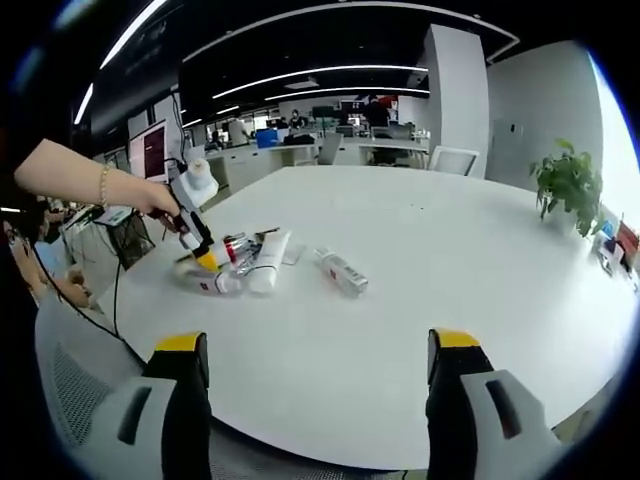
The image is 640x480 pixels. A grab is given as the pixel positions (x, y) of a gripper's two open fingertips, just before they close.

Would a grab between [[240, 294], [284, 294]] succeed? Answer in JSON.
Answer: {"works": false, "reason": "slips"}

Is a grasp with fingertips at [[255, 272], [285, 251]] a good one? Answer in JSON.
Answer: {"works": false, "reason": "too_narrow"}

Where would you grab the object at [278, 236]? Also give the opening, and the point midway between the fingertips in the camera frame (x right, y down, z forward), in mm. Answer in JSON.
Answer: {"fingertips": [[251, 262], [292, 260]], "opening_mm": 79, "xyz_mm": [-86, 40, 388]}

